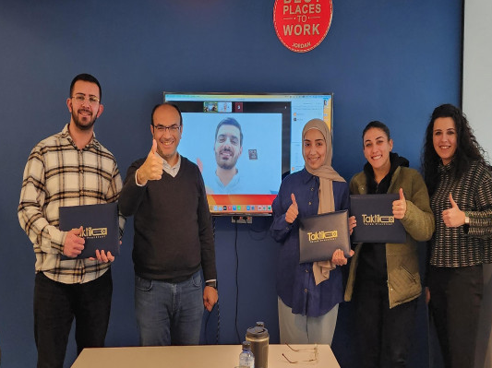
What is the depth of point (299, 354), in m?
1.604
